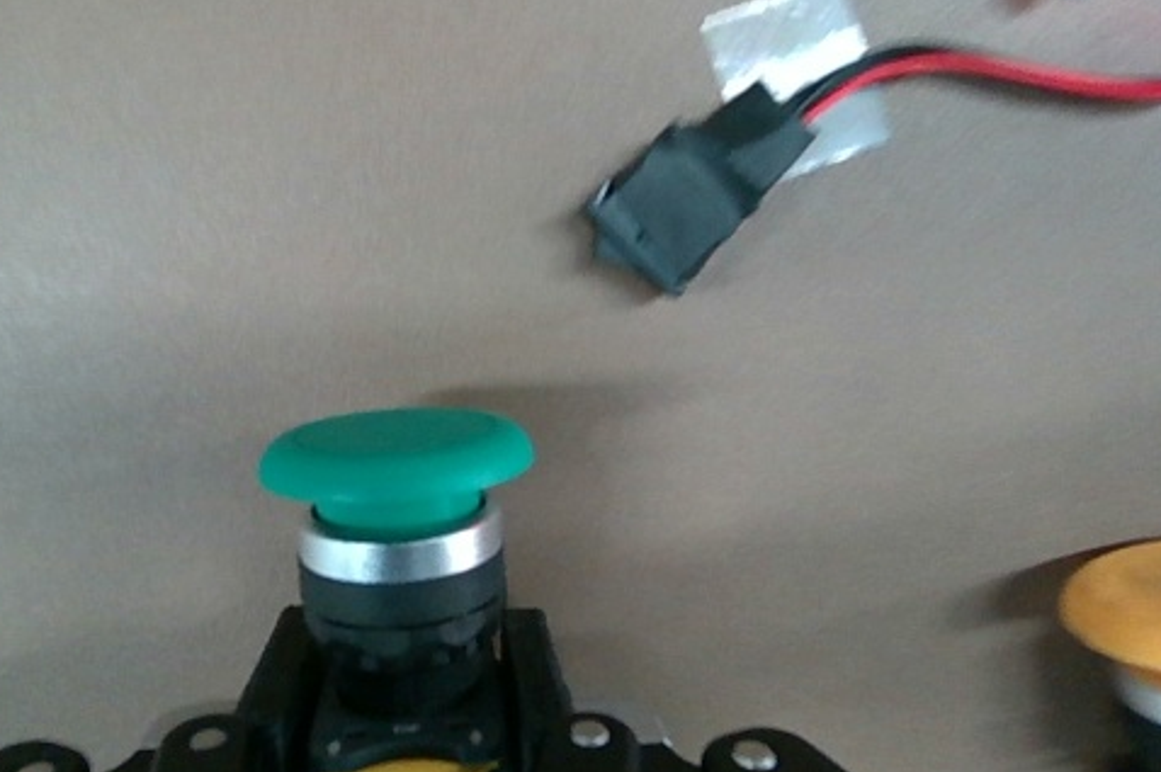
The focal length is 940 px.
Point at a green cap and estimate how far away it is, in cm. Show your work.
Pixel: (384, 472)
Edge pixels: (266, 487), (532, 460)
Span in the image = sqrt((532 - 266)^2 + (487 - 460)^2) = 267 px
True span ≈ 3.8 cm
Distance from the camera = focal length * true span / span in the image = 940 * 3.8 / 267 = 13.4 cm
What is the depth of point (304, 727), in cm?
13.9
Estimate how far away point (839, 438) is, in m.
0.161
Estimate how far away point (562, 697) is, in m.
0.129
